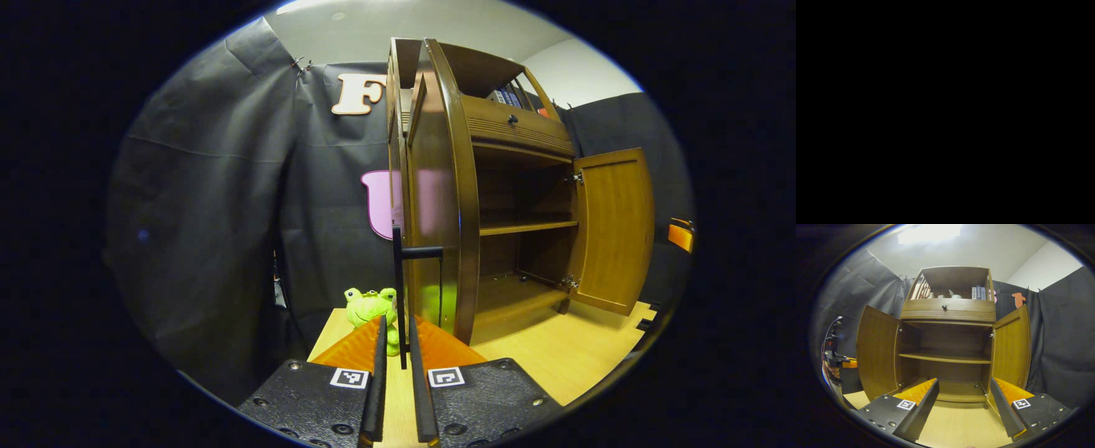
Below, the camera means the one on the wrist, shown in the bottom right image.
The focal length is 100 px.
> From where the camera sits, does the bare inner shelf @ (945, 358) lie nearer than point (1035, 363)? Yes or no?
Yes
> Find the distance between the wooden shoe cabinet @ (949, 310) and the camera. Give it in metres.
About 0.522 m from the camera.
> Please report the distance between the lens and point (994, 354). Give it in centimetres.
Close to 42.5 cm.
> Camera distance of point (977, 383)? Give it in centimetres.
I'd say 72.3 cm.
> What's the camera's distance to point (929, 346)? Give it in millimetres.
It's 837 mm away.
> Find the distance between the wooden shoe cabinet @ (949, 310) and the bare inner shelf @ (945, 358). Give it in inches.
About 11.4 in, straight-line.
